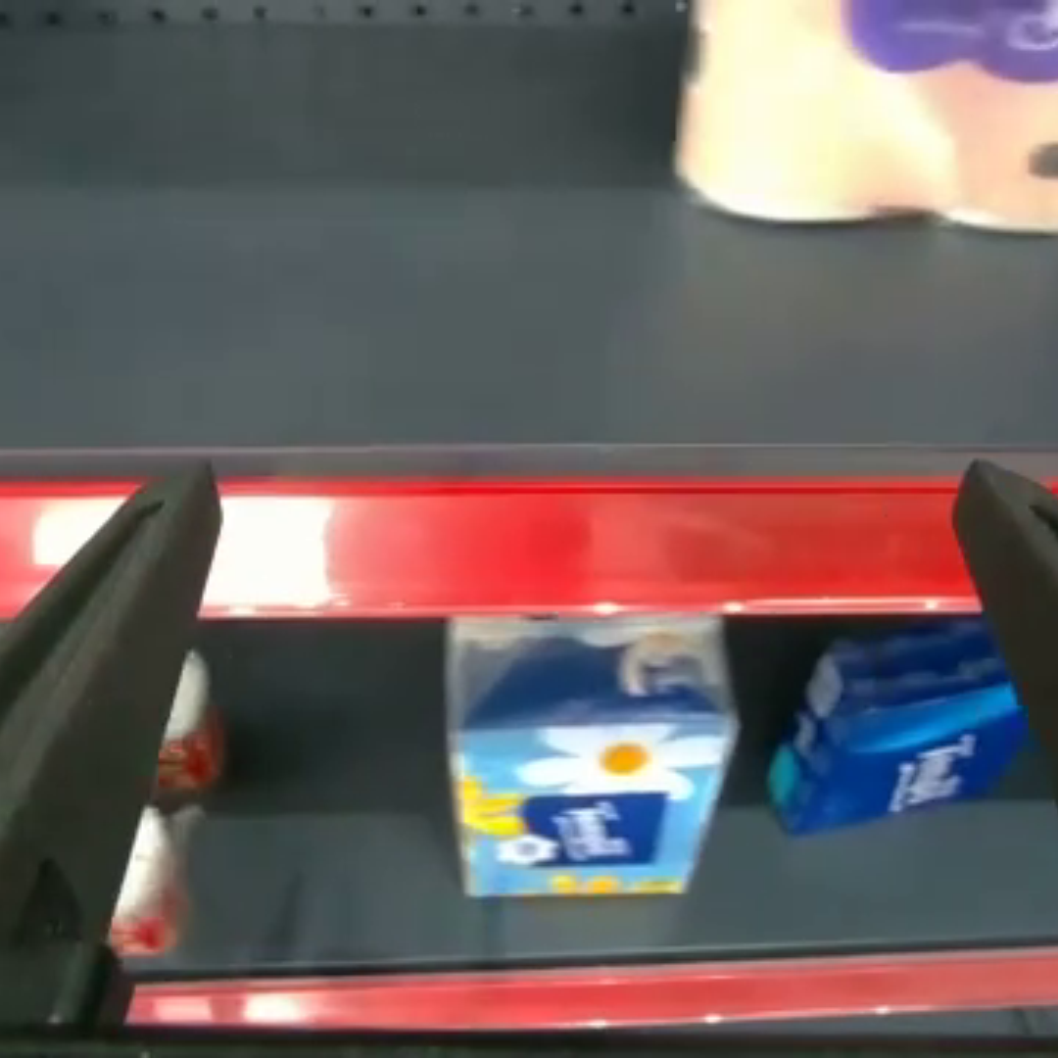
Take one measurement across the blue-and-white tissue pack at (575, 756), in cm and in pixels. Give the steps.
Physical span ~ 13.5 cm
Opposite edges: (454, 756), (727, 756)
Apparent span = 727 - 454 = 273 px
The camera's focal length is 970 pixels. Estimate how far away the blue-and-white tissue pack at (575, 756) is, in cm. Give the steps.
Depth = focal length * physical span / apparent span = 970 * 13.5 / 273 = 48.0 cm
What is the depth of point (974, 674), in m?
0.533
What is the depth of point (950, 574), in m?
0.272
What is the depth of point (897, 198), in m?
0.336
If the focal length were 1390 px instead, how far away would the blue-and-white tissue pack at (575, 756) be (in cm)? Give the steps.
Depth = focal length * physical span / apparent span = 1390 * 13.5 / 273 = 68.7 cm
